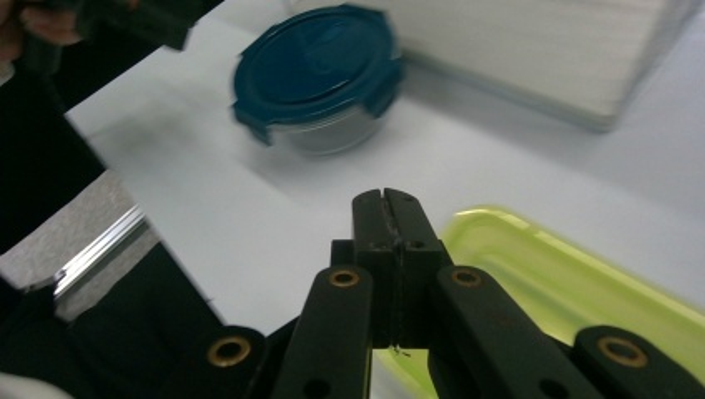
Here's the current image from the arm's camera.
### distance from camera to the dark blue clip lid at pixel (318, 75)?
290mm

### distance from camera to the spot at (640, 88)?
286mm

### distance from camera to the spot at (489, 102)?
319mm

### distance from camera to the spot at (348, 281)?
72mm

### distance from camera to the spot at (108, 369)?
330mm

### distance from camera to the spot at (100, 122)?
455mm

